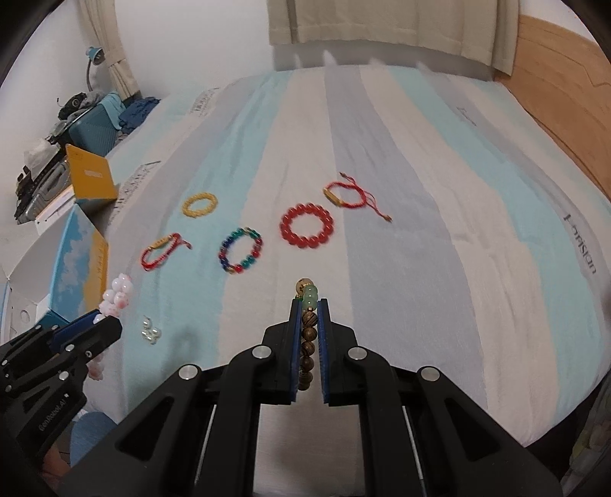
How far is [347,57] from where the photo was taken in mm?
859

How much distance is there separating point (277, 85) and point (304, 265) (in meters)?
0.857

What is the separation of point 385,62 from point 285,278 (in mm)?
1195

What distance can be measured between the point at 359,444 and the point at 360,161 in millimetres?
427

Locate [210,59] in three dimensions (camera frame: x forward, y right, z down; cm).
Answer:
(81.8, -51.1, -95.7)

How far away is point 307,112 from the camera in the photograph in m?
0.591

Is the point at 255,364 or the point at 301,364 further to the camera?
the point at 301,364

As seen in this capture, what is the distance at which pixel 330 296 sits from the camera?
0.832 feet

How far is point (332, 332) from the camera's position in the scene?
0.088 m

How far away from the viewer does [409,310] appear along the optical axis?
0.772 feet

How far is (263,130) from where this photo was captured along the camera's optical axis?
544 millimetres

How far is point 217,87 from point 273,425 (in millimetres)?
1234

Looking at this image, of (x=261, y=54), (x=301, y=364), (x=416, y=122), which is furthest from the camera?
(x=261, y=54)

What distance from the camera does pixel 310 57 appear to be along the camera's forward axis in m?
0.865

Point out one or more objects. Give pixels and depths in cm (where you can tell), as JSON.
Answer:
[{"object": "striped bed", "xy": [420, 268], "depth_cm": 26.4}, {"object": "wooden bead bracelet", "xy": [307, 337]}]

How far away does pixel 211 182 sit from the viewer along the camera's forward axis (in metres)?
0.415

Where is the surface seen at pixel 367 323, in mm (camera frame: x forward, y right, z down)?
(232, 57, 77)

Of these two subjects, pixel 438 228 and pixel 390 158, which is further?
pixel 390 158
